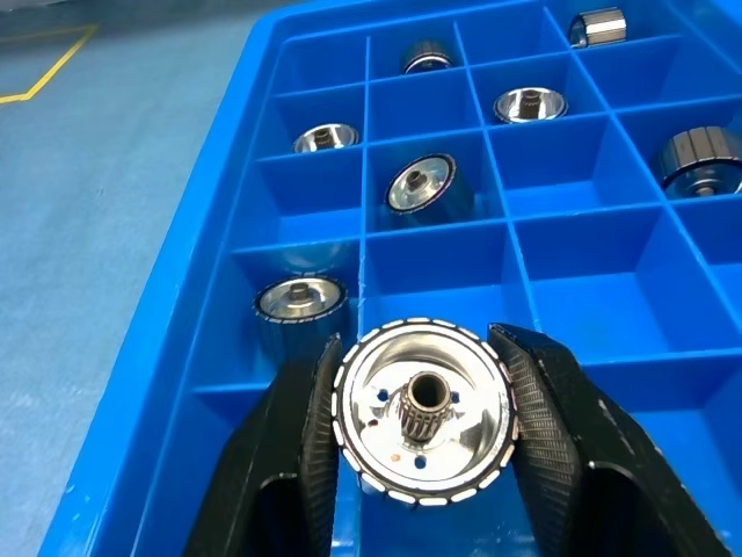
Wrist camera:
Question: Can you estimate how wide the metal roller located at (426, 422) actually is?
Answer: 3.5 cm

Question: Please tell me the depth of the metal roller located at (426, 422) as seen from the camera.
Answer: 8.2 cm

